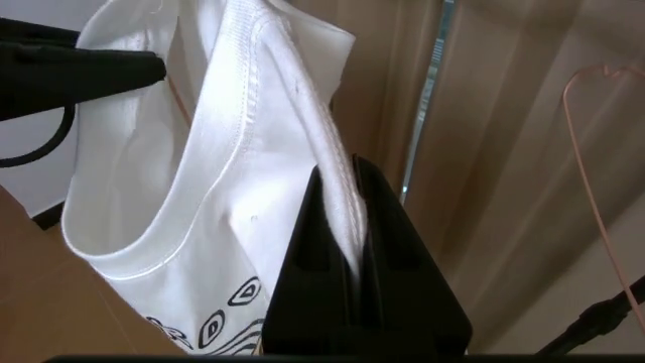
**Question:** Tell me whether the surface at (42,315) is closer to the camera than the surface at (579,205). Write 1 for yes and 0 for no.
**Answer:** 0

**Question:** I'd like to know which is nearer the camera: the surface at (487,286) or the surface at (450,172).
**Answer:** The surface at (450,172) is nearer the lens.

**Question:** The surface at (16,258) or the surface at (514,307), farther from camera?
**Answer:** That would be the surface at (16,258).

